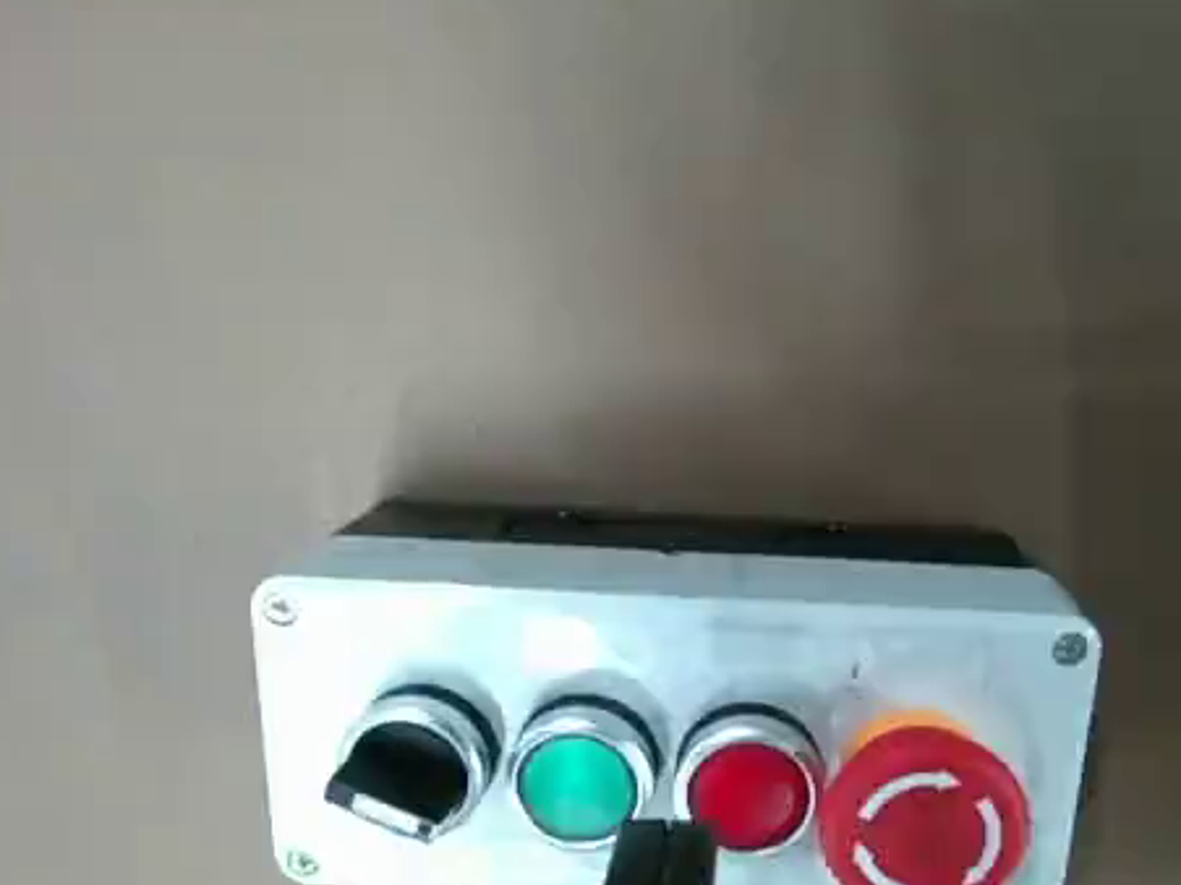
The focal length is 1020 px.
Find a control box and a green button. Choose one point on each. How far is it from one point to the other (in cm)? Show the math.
Control box: at (492, 687), depth ~ 20.4 cm
Green button: at (573, 781), depth ~ 19.6 cm
Difference in the image plane ~ 2.4 cm
Depth difference = 20.4 - 19.6 = 0.8 cm
Distance = sqrt(difference in the image plane**2 + depth difference**2) = sqrt(2.4**2 + 0.8**2) = 2.5 cm
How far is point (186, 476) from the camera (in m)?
0.262
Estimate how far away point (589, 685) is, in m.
0.203
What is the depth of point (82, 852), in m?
0.293
